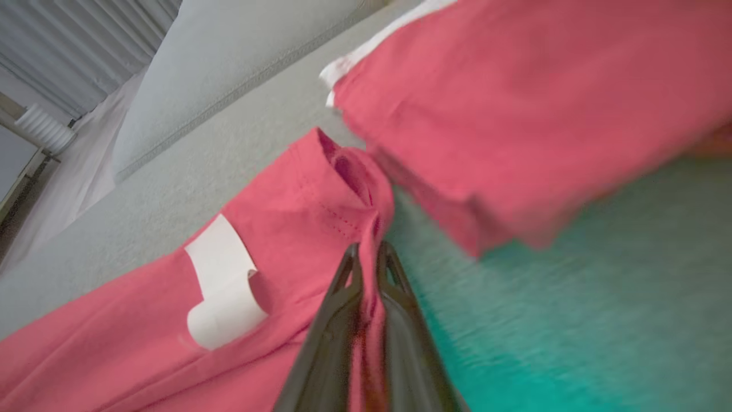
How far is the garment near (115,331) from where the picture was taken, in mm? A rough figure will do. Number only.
119

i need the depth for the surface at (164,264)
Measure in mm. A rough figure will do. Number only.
125

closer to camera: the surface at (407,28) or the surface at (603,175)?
surface at (603,175)

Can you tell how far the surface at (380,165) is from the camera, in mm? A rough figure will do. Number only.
128

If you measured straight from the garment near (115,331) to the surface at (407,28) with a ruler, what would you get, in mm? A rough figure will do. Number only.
196

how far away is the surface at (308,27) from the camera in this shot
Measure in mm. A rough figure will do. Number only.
405

